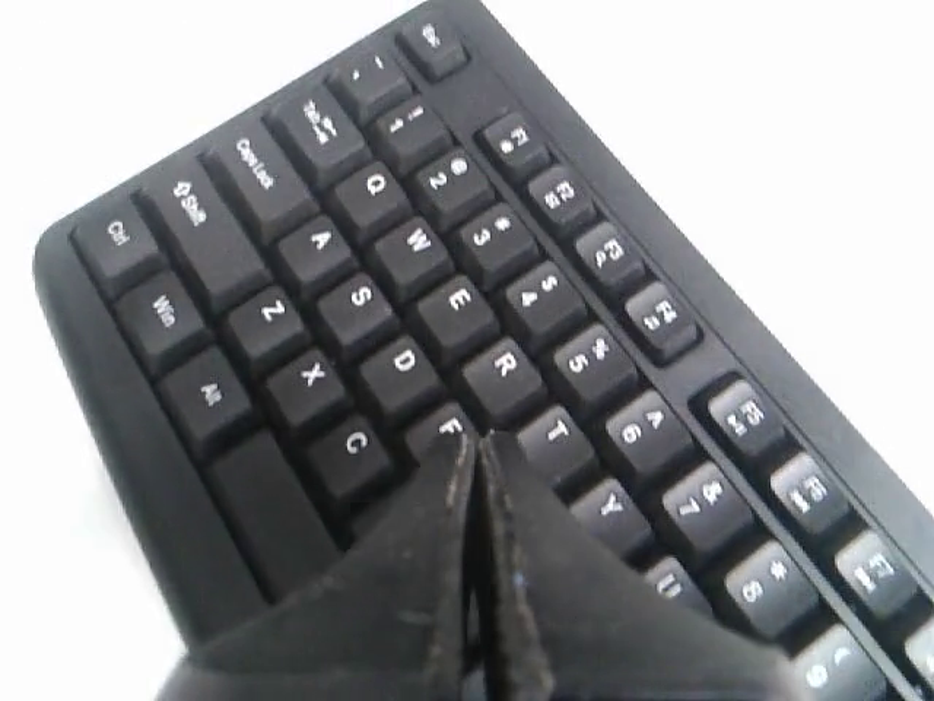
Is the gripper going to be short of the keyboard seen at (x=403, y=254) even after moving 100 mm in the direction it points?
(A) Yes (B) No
B
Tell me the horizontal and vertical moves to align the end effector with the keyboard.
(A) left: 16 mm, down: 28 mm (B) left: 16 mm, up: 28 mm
B
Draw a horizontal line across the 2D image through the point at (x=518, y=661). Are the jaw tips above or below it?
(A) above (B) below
A
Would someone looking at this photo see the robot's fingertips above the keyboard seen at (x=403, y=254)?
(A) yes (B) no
B
